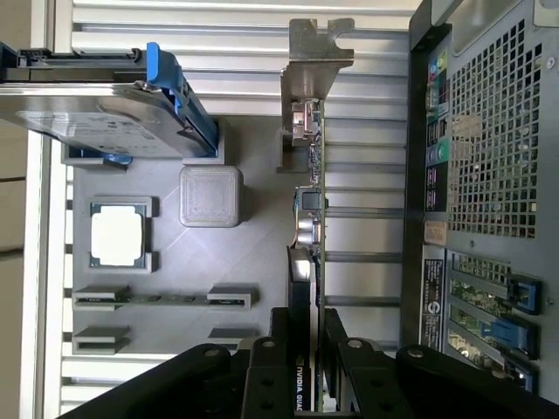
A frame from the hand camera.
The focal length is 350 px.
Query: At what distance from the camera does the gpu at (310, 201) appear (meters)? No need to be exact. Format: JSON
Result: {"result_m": 0.15}
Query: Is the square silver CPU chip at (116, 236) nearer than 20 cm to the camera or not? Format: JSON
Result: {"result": false}
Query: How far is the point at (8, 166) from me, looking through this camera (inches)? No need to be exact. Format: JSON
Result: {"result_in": 45}
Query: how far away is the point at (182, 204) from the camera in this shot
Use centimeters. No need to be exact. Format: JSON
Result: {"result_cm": 16}
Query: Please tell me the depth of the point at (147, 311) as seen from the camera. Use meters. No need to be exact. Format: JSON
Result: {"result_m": 0.30}
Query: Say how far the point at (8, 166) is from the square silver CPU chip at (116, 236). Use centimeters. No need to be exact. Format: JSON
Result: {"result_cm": 117}
